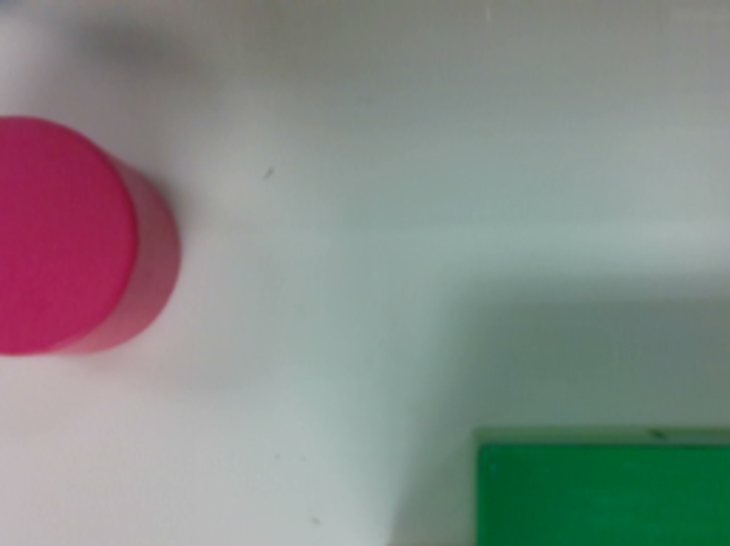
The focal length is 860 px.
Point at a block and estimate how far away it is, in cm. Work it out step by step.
Position in the image: (89, 239)
Endpoints: (90, 140), (90, 352)
Apparent size = 352 - 140 = 212 px
Physical size: about 3.1 cm
Distance = focal length * physical size / apparent size = 860 * 3.1 / 212 = 12.6 cm
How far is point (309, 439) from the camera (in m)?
0.151
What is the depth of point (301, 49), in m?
0.150
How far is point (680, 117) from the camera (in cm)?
15.4
